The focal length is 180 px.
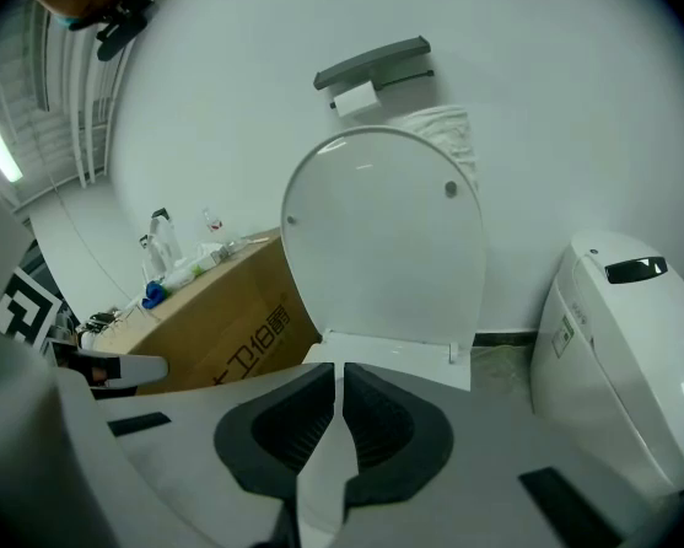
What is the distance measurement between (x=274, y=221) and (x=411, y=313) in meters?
0.661

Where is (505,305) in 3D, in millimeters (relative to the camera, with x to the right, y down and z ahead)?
(598, 114, 553)

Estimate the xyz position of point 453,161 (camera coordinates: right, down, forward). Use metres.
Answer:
(0.142, -0.142, 0.195)

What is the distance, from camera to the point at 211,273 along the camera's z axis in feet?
1.653

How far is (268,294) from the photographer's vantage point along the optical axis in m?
0.555

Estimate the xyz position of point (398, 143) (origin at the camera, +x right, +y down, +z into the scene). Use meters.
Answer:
(0.076, -0.174, 0.213)

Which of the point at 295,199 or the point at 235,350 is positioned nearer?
the point at 295,199

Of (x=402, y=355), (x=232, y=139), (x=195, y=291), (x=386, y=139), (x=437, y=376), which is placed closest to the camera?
(x=386, y=139)

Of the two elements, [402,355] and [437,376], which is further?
[402,355]

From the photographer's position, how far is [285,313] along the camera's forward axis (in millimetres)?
614

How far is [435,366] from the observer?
0.308 metres

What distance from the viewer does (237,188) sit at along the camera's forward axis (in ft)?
2.351

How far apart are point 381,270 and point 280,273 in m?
0.397

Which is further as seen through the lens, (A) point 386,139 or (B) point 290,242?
(B) point 290,242

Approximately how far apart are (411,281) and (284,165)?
58.5 cm

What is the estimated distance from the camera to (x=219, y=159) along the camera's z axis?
25.84 inches

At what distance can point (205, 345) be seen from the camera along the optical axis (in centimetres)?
36.9

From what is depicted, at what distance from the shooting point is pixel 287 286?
63.2 cm

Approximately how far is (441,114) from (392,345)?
0.409 meters

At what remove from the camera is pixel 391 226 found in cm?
27.2

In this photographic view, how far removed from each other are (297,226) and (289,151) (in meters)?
0.390

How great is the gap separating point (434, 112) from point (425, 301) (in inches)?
11.39

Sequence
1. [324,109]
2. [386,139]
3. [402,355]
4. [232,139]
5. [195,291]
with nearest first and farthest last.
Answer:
[386,139]
[402,355]
[195,291]
[324,109]
[232,139]
